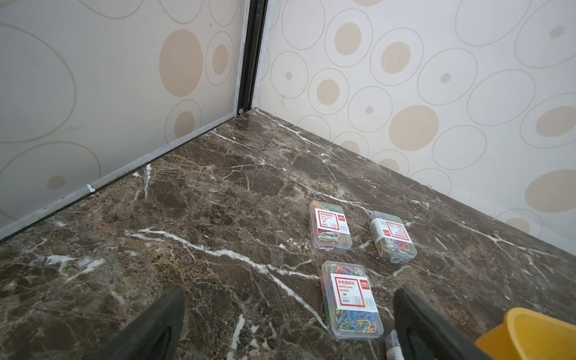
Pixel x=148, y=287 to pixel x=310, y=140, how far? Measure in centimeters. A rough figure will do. That's roughly 42 centimeters.
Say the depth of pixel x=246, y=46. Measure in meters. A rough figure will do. Roughly 0.53 meters.
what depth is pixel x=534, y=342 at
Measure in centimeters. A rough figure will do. 23 centimeters from the camera.
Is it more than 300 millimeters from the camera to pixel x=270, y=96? yes
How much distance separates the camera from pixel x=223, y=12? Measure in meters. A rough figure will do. Estimated at 0.42 meters.
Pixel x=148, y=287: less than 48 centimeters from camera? yes
